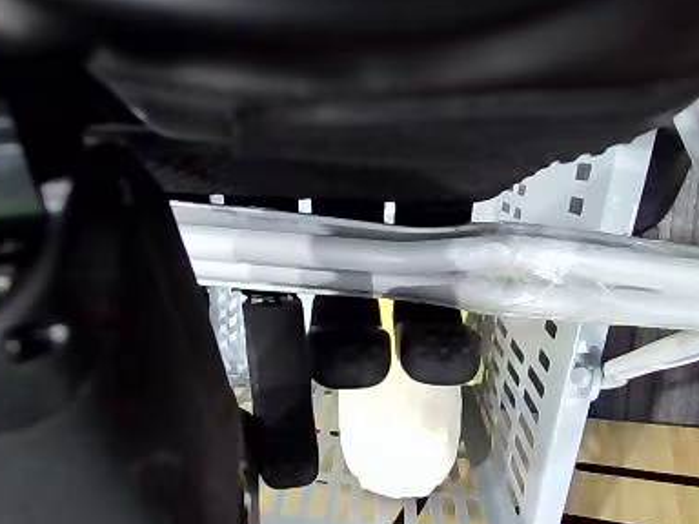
<question>Looking at this photo, is the point at (215,359) or the point at (379,362) farther from where the picture was taken?</question>
<answer>the point at (379,362)</answer>
<question>Looking at this photo, is the point at (490,159) or the point at (226,2) farther from where the picture was taken?</question>
<answer>the point at (490,159)</answer>
<question>Looking at this photo, is the point at (412,362) or the point at (88,457) farther from where the picture was taken?</question>
<answer>the point at (412,362)</answer>
<question>What depth would a depth sensor at the camera report for the point at (246,2) in centimetres?</question>
<answer>4.4 centimetres</answer>
<question>Tell me how far it is between the point at (215,359) and the point at (246,2). (in centimetres)</question>
<answer>4.3 centimetres</answer>
<question>Next, the distance between the point at (379,362) and the point at (226,2). (in centimetres)</question>
<answer>8.5 centimetres</answer>
